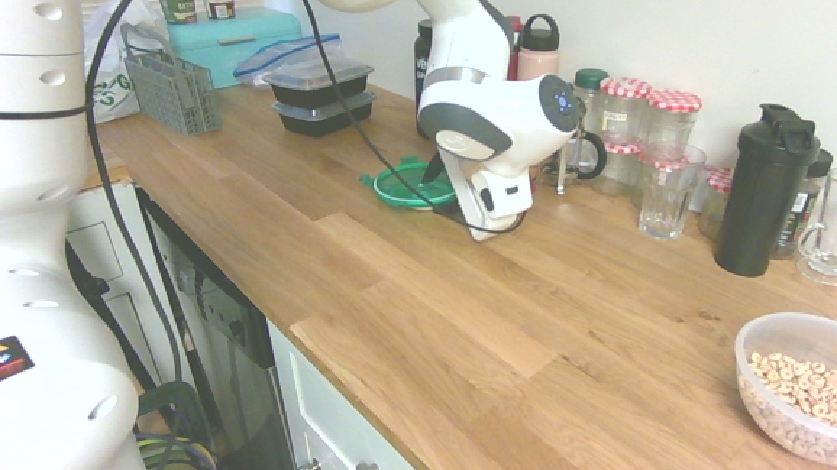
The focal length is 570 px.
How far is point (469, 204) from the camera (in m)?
0.802
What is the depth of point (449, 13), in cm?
63.4
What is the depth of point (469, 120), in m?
0.612
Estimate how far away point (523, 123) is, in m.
0.623
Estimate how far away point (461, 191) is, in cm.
81.2
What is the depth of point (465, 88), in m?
0.612
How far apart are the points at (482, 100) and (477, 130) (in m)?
0.033
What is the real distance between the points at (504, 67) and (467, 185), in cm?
19.3
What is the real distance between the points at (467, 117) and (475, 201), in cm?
20.1
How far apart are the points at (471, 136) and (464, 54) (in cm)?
9.4
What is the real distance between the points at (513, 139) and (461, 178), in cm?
17.5
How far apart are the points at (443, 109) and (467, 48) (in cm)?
8.0
